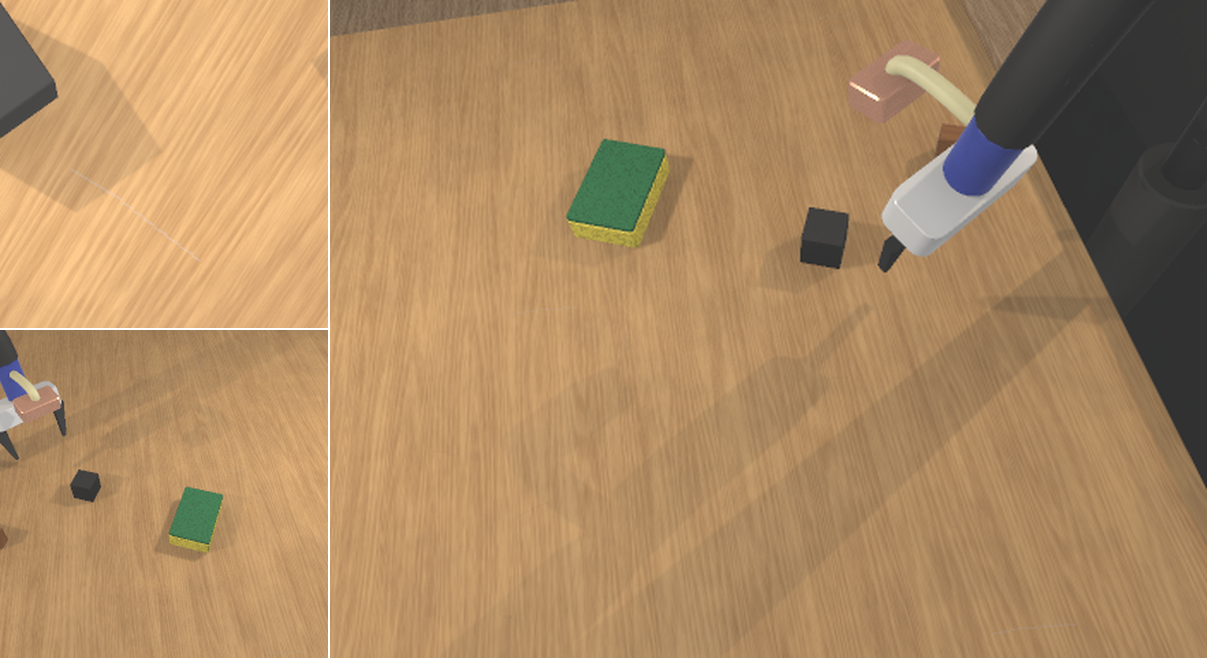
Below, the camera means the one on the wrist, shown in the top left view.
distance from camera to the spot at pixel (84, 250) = 19.7 cm
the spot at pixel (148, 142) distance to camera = 20.1 cm
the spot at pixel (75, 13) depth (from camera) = 19.6 cm
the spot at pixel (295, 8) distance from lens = 21.2 cm
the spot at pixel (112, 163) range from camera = 19.9 cm
